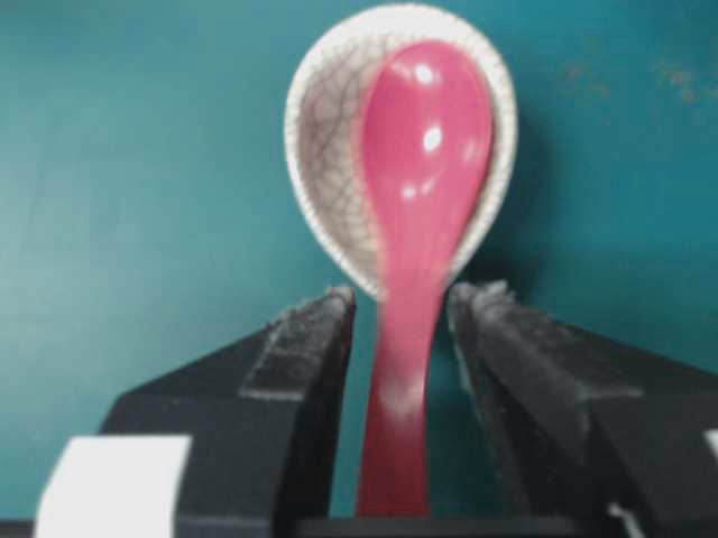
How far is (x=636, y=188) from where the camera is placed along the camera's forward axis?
0.213 m

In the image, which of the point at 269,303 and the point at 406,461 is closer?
the point at 406,461

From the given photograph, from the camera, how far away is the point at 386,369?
0.178m

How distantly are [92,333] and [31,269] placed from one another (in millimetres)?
30

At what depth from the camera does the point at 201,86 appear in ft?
0.781

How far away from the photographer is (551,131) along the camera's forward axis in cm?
22.2

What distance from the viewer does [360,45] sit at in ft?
0.674

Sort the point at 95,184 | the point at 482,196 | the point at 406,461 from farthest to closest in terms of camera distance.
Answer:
the point at 95,184
the point at 482,196
the point at 406,461

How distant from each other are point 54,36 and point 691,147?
0.211m

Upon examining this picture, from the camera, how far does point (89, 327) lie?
0.210m

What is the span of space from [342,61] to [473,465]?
116 mm

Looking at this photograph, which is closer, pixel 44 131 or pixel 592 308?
pixel 592 308

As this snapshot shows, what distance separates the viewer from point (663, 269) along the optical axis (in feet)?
0.668

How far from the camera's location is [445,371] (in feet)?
0.648

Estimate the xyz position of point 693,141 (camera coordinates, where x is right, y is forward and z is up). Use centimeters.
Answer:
(10.1, 21.7, 4.1)

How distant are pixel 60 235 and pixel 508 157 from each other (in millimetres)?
135

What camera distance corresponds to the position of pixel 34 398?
0.203m

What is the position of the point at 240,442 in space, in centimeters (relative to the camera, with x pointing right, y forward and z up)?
(-1.3, 8.0, -1.8)

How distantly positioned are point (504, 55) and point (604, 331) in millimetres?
95

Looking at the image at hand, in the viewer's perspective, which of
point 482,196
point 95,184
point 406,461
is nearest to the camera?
point 406,461

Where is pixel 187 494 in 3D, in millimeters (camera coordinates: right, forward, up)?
(-17, 73, -22)

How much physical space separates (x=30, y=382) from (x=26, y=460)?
21 mm

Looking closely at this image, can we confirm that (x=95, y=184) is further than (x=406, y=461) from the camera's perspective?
Yes
